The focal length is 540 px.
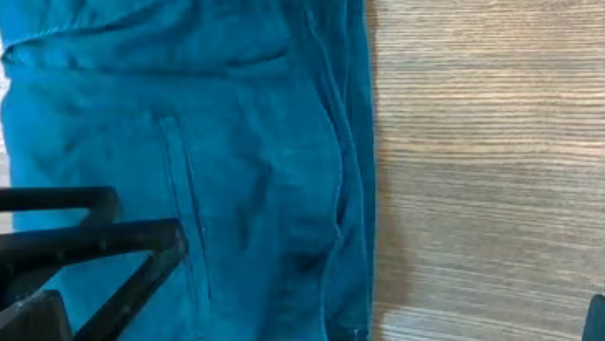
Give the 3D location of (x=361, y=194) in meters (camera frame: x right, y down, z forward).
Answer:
(0.033, 0.013, 0.299)

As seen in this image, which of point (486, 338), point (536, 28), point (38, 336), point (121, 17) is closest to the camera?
point (38, 336)

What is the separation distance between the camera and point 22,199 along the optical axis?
23.9 cm

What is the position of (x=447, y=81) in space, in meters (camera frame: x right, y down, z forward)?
(0.080, -0.049, 0.289)

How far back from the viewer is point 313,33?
0.977 ft

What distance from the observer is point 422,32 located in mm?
291

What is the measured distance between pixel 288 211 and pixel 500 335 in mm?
133

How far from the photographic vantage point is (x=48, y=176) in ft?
1.16

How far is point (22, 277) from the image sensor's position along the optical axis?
0.549 ft

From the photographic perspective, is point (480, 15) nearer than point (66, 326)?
No

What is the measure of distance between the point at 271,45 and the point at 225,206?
9.7cm

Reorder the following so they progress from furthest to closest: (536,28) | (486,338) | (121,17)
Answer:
1. (121,17)
2. (486,338)
3. (536,28)

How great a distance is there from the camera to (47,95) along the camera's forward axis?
13.83 inches

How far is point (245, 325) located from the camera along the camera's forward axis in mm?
324

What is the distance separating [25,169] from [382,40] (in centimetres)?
24.4

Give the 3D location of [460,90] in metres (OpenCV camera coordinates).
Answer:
(0.087, -0.044, 0.286)

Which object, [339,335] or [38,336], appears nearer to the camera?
[38,336]

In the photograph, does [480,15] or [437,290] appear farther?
[437,290]

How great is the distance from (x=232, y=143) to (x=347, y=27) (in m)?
0.09

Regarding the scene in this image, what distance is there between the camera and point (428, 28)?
29.0 centimetres

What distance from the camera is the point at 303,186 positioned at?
305 mm

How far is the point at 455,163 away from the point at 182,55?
0.17 meters

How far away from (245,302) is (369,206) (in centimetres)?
9.2
